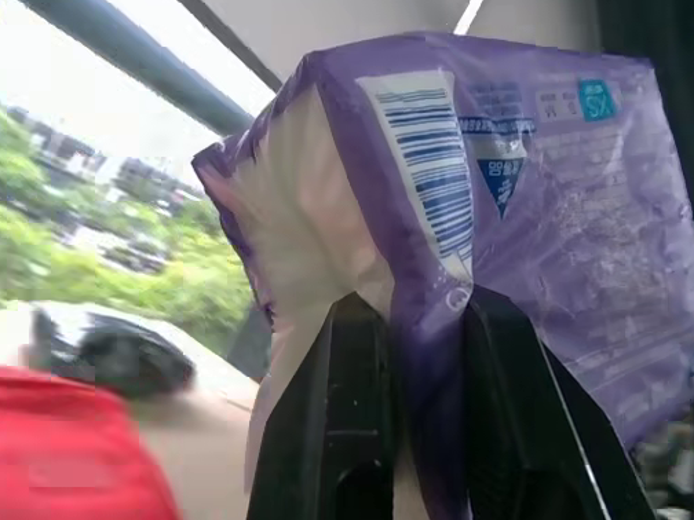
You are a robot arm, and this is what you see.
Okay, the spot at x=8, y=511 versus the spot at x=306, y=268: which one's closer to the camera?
the spot at x=306, y=268
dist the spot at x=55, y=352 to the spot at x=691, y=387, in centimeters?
56.3 cm
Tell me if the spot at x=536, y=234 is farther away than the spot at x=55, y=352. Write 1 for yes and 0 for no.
0
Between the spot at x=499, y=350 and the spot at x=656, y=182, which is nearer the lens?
the spot at x=499, y=350
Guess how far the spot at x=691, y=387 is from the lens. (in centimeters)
14.2 cm
